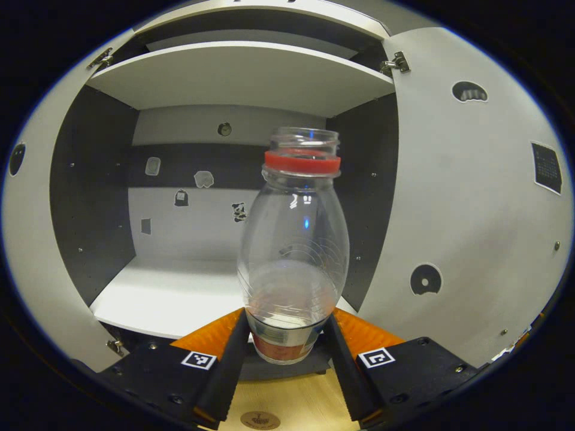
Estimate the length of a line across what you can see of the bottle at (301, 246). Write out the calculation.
Actual span ≈ 4.9 cm
Edges: (241, 246), (348, 246)
Span in the image = 348 - 241 = 107 px
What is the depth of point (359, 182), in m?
0.315
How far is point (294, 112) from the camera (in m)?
0.415
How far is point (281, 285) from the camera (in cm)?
7.9
